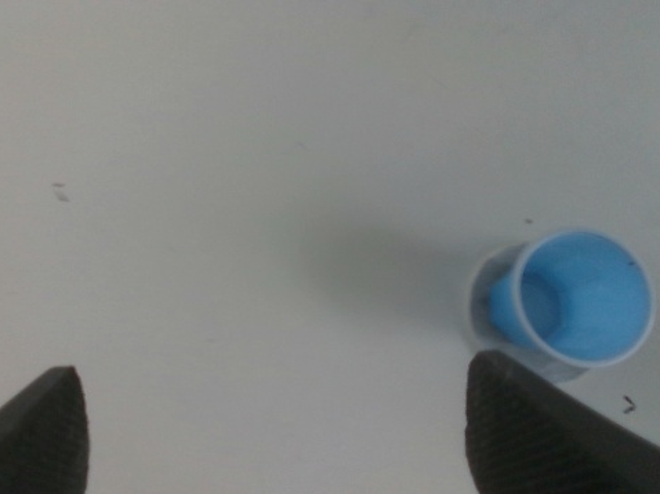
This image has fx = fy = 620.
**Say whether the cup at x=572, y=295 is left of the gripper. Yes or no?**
No.

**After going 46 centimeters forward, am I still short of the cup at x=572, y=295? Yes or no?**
No.

